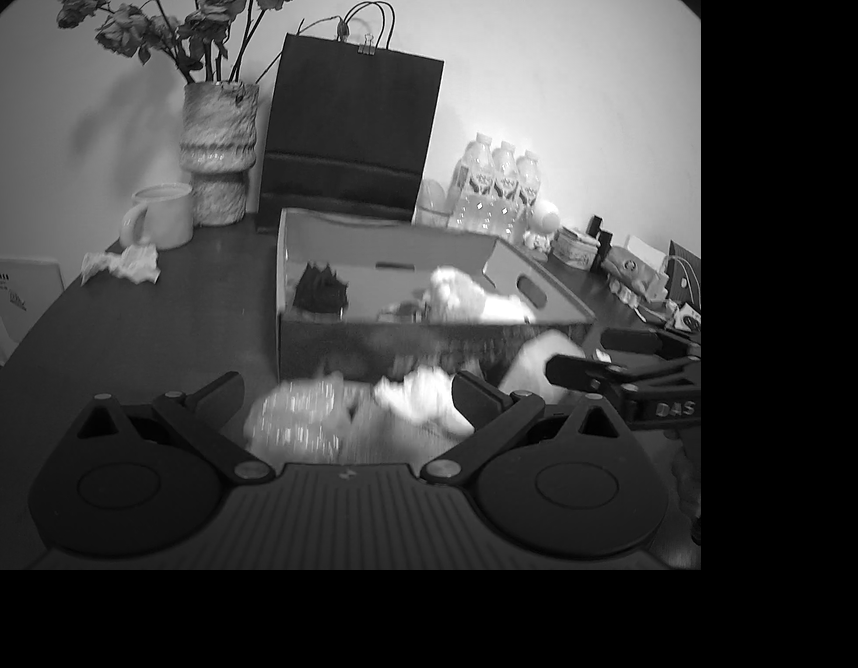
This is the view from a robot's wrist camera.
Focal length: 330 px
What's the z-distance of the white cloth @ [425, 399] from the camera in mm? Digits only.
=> 222
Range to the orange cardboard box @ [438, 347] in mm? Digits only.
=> 251
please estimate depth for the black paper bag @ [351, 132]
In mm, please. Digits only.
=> 466
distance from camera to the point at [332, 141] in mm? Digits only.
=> 471
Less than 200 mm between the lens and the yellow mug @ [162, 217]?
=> no
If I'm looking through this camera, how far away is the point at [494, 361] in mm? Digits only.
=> 278
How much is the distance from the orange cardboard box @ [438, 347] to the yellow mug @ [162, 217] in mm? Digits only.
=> 391
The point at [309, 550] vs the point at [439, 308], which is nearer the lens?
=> point at [309, 550]
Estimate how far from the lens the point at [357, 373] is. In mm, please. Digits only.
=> 253
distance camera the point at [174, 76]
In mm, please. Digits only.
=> 458
